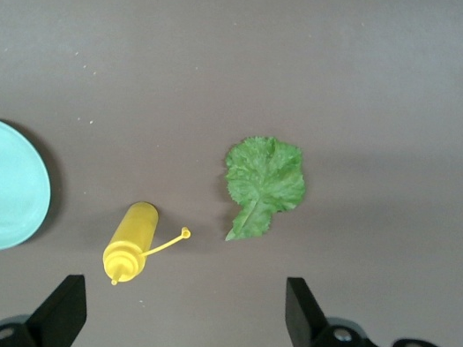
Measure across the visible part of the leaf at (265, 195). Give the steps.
Physical size: about 14.1 cm
Opposite edges: (265, 137), (265, 232)
Size in the image = 232 - 137 = 95 px
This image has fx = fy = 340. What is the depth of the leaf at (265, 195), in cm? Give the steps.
Depth = focal length * physical size / size in the image = 340 * 14.1 / 95 = 50.5 cm
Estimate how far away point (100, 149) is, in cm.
49.6
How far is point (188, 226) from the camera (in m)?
0.522
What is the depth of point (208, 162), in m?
0.500
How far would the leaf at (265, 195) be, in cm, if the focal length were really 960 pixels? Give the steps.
Depth = focal length * physical size / size in the image = 960 * 14.1 / 95 = 142.5 cm
